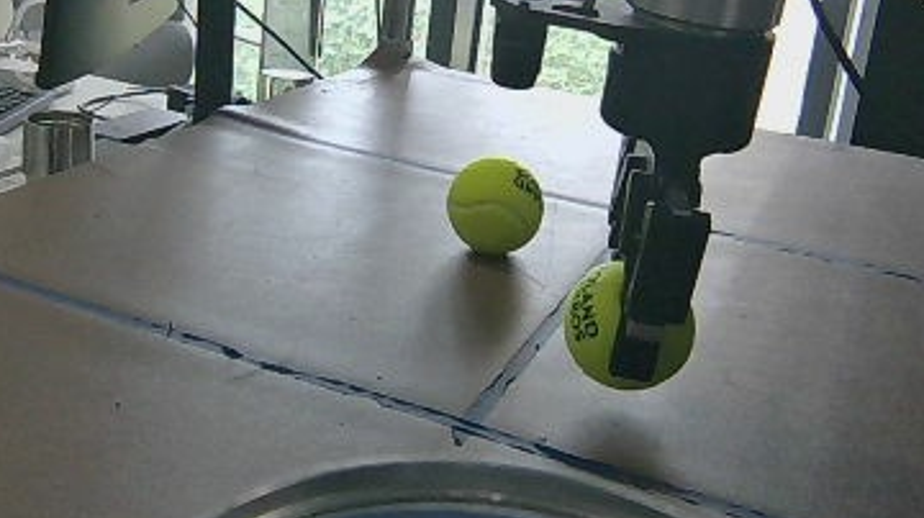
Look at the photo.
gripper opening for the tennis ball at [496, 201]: 6.6 cm
